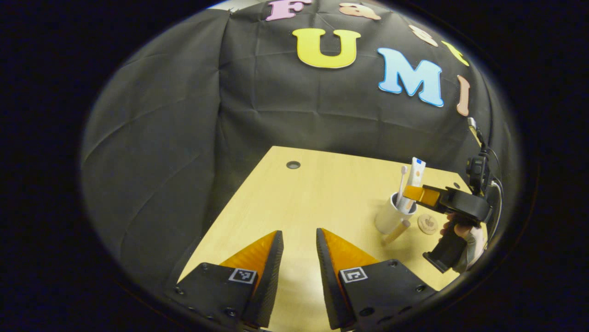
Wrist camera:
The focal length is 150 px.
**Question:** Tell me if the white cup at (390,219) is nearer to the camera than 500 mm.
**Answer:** Yes.

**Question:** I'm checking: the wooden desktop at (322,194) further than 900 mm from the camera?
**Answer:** No.

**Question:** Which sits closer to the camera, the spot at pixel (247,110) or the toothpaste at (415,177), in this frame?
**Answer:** The toothpaste at (415,177).

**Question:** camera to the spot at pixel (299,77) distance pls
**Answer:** 578 mm.

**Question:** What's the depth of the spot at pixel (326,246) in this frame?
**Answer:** 110 mm.

